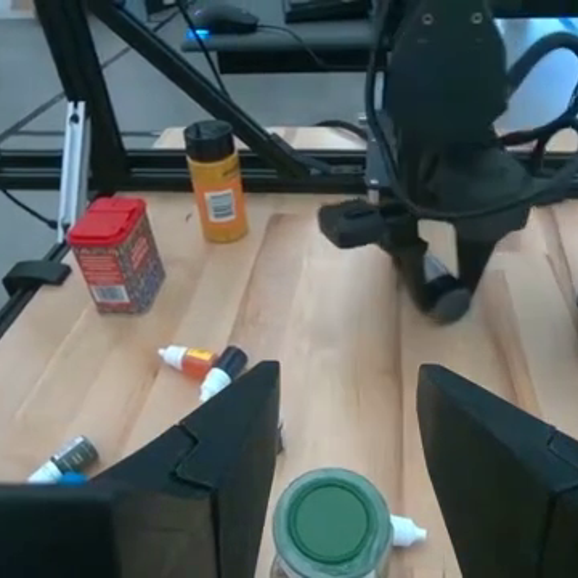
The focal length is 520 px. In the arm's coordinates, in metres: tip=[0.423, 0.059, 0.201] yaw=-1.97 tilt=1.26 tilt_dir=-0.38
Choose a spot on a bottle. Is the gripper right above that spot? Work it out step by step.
Bottle: at (450, 296)
Going straight down, the gripper lands: below the image
Error right in the image ≈ 0.088 m
Error up in the image ≈ 0.244 m
Image right, in the arm's axes = (cos(yaw), sin(yaw)) = (cos(-1.97), sin(-1.97)) = (-0.389, -0.921)
Image up, in the arm's axes = (-sin(yaw), cos(yaw)) = (0.921, -0.389)
Move = error right × image right + error up × image up = 0.088 × (-0.389, -0.921) + 0.244 × (0.921, -0.389) = (0.190, -0.176) m
Target = tip + move = (0.423, 0.059) + (0.190, -0.176) = (0.613, -0.117) m
Length of the move = √(0.190² + (-0.176)²) = 0.259 m
Lined up (within 0.02 m)? 0.259 ≥ 0.02, so no
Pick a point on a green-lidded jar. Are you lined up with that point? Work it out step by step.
Green-lidded jar: at (334, 519)
Going straight down, the gripper lands: below the image
Error right in the image ≈ -0.007 m
Error up in the image ≈ 0.026 m
Image right, in the arm's axes = (cos(yaw), sin(yaw)) = (cos(-1.97), sin(-1.97)) = (-0.389, -0.921)
Image up, in the arm's axes = (-sin(yaw), cos(yaw)) = (0.921, -0.389)
Move = error right × image right + error up × image up = -0.007 × (-0.389, -0.921) + 0.026 × (0.921, -0.389) = (0.027, -0.004) m
Target = tip + move = (0.423, 0.059) + (0.027, -0.004) = (0.450, 0.055) m
Length of the move = √(0.027² + (-0.004)²) = 0.027 m
Lined up (within 0.02 m)? 0.027 ≥ 0.02, so no
